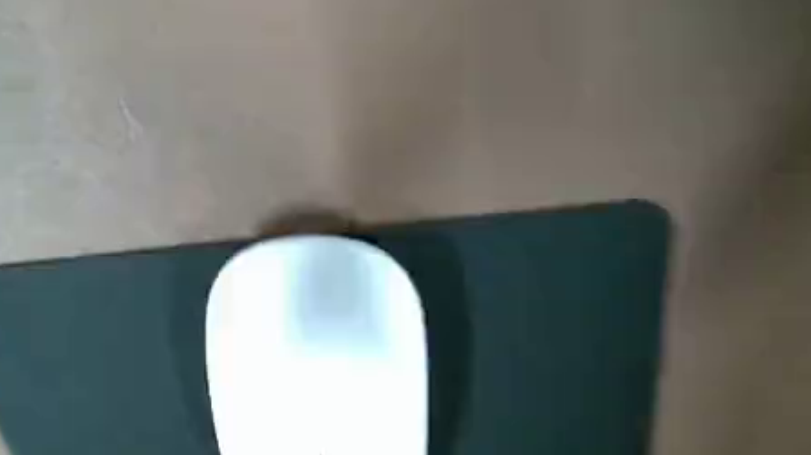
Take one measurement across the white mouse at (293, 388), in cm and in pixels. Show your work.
True size ≈ 5.9 cm
Edges: (208, 388), (427, 388)
Apparent size = 427 - 208 = 219 px
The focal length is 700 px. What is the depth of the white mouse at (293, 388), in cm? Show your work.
Depth = focal length × true size / apparent size = 700 × 5.9 / 219 = 18.9 cm
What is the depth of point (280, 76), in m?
0.160
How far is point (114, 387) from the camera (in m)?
0.212
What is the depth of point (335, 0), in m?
0.151
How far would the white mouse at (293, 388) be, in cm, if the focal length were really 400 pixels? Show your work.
Depth = focal length × true size / apparent size = 400 × 5.9 / 219 = 10.8 cm
